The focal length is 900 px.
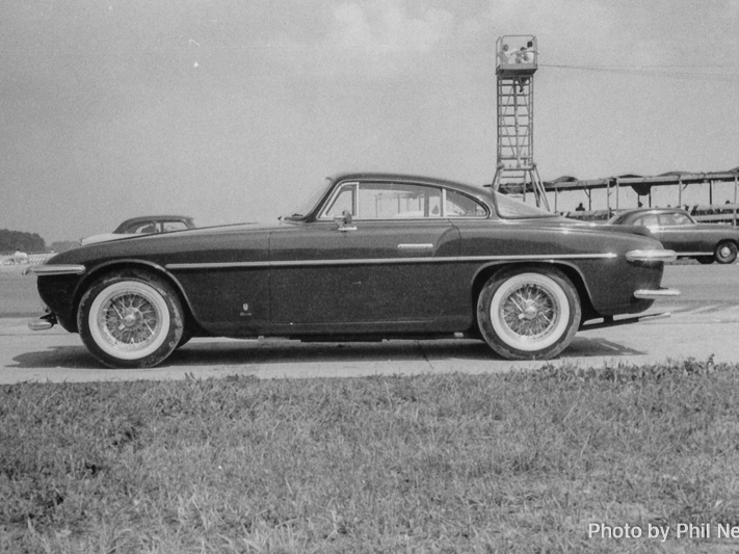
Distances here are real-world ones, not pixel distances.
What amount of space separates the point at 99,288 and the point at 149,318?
37 cm

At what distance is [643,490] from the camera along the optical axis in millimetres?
2824

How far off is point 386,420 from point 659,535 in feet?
4.91

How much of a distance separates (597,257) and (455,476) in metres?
3.18

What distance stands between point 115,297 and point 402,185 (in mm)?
2011

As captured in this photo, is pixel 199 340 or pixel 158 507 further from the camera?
pixel 199 340

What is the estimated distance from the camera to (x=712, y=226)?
2018 centimetres

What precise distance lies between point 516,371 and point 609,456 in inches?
69.7

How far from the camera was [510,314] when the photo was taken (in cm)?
585

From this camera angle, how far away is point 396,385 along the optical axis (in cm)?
453

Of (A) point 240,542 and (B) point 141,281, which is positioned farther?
(B) point 141,281

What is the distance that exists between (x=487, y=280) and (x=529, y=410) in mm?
2019

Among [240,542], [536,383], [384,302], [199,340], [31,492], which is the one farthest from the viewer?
[199,340]

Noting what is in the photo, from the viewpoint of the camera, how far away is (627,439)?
3411 millimetres

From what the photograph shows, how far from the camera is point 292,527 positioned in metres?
2.60

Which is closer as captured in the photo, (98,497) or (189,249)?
(98,497)

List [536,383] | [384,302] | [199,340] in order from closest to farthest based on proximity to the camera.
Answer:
1. [536,383]
2. [384,302]
3. [199,340]

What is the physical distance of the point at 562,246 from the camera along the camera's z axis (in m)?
5.81

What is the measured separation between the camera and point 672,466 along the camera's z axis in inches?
121

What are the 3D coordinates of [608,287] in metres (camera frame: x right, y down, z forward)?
(1.56, 0.07, 5.84)

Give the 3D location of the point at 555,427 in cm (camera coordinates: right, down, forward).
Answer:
(75, 61, 360)

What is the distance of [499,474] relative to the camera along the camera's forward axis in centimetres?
306

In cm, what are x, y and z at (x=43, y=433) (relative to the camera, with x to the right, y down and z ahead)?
(-133, 64, 367)
